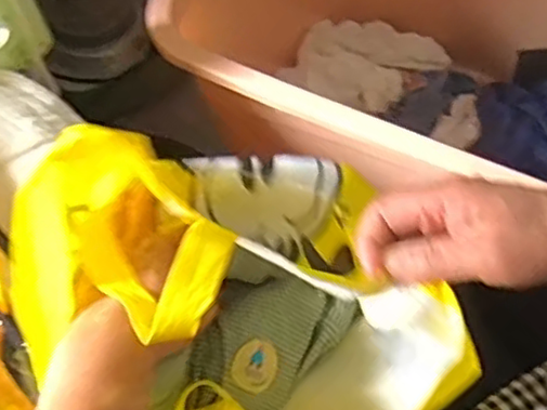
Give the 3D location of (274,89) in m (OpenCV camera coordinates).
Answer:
(0.002, -0.132, 0.810)

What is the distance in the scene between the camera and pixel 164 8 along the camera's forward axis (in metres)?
0.888

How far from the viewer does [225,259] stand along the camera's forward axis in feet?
1.168

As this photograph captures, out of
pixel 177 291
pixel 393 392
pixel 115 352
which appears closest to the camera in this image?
pixel 177 291

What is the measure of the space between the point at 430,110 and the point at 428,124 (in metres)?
0.023

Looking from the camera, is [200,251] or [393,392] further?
[393,392]

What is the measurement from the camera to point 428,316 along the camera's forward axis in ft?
1.310

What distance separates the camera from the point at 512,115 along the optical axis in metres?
1.044

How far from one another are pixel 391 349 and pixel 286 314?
0.078 meters

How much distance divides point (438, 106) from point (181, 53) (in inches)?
18.45

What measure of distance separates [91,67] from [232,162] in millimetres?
874

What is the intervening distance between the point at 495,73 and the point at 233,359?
101.7cm

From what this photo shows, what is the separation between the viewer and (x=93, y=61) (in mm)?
1293

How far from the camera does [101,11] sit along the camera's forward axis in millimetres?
1262

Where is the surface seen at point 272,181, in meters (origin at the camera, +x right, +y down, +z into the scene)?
(0.000, -0.016, 0.485)

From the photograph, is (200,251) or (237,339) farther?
(237,339)

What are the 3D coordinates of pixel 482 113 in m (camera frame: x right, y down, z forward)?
(0.313, -0.137, 1.051)

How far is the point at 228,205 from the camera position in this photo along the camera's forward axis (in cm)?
49.9

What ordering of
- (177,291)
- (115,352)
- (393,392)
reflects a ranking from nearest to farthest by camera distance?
(177,291)
(115,352)
(393,392)

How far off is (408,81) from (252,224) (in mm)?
761

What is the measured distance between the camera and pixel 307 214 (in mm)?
471

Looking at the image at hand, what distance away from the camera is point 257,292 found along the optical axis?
0.505m

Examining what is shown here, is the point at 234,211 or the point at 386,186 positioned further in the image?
the point at 386,186
